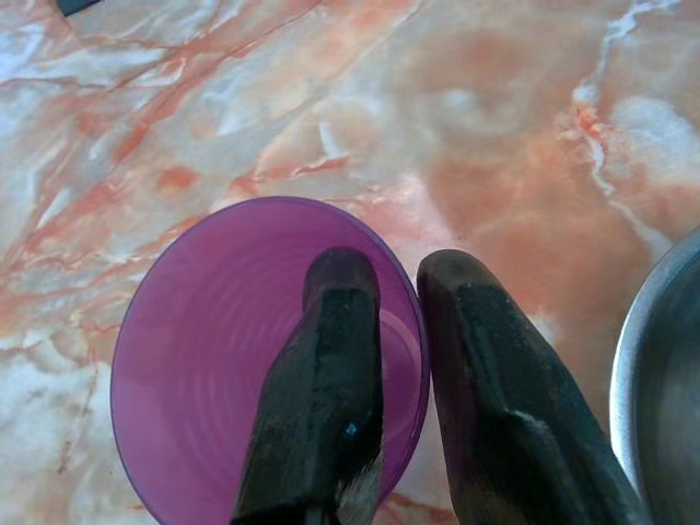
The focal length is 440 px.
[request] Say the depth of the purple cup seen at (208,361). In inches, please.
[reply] 5.2 in
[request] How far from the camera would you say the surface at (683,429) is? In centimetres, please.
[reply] 13.5 cm
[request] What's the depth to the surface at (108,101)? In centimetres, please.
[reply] 31.5 cm
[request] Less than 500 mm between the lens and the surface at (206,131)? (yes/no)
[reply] yes
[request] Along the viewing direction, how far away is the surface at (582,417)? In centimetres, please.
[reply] 5.9 cm
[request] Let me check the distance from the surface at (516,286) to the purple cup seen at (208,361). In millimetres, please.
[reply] 123 mm
